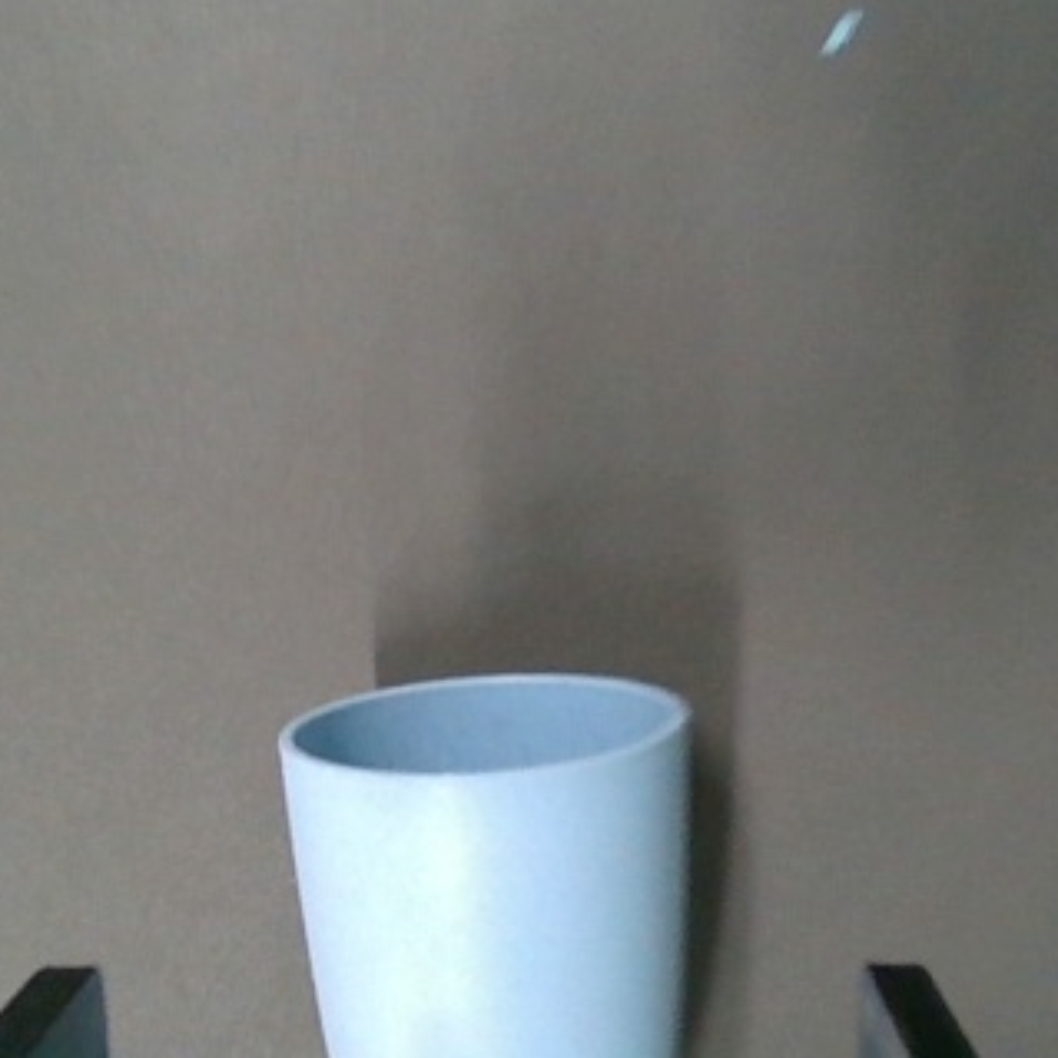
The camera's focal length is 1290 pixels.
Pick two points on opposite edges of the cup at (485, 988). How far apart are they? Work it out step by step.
Physical span ≈ 6.9 cm
Endpoints: (316, 988), (681, 988)
Span in pixels = 681 - 316 = 365 px
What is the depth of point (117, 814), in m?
0.293
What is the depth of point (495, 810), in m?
0.213
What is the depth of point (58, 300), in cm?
29.3
